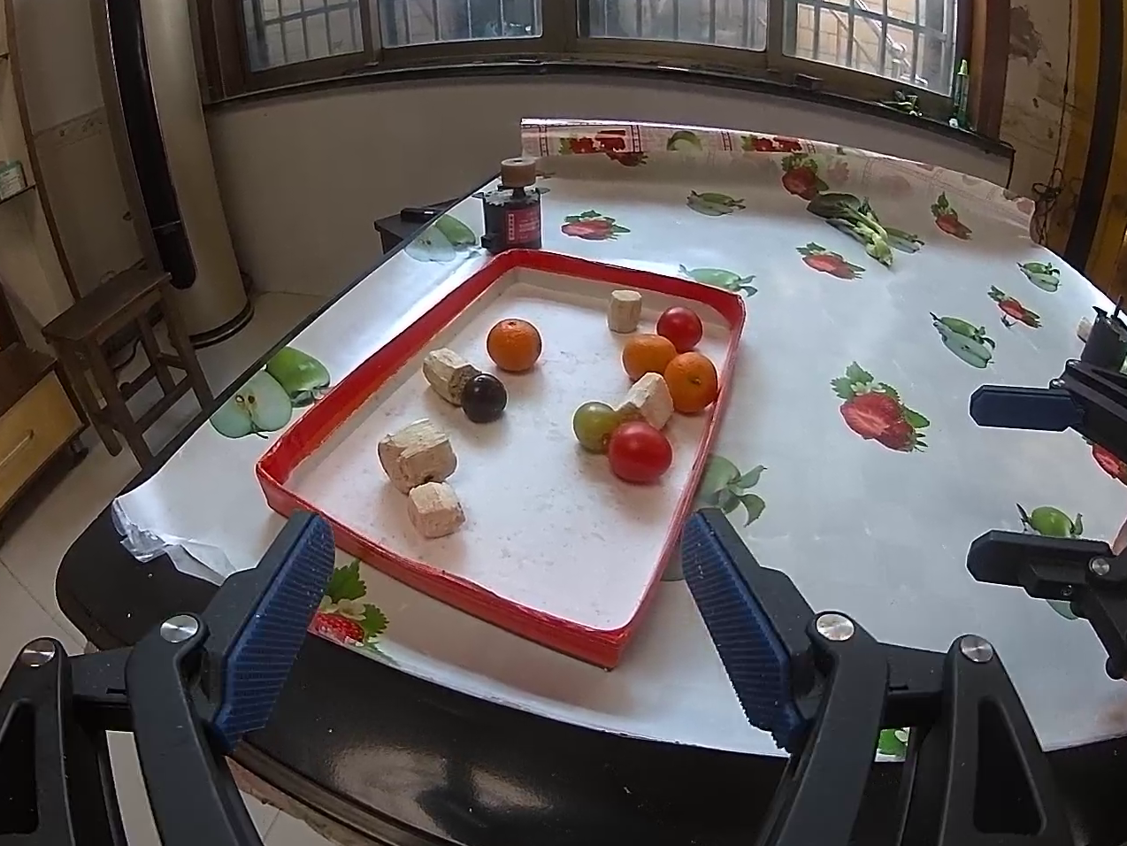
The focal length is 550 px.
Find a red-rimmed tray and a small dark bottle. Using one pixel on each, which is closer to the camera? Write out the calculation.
Red-rimmed tray: at (560, 549), depth ≈ 24.9 cm
Small dark bottle: at (511, 206), depth ≈ 50.6 cm
Comparison: 24.9 < 50.6
Closer to the camera: red-rimmed tray
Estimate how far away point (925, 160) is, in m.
1.108
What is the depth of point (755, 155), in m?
0.686
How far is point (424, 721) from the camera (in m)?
0.176
